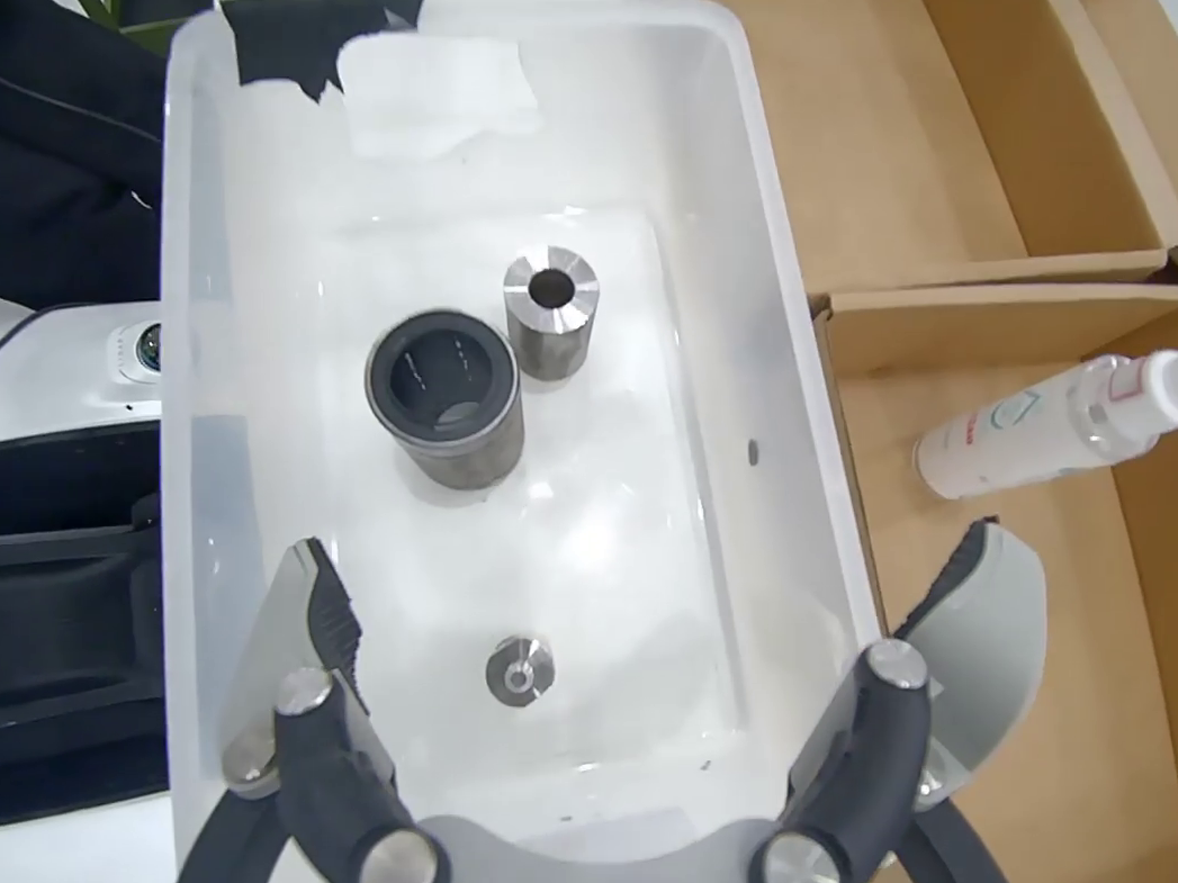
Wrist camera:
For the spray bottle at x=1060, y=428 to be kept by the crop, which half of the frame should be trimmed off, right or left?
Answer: left
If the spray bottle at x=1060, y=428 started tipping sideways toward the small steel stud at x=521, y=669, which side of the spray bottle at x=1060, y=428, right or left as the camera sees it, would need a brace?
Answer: left
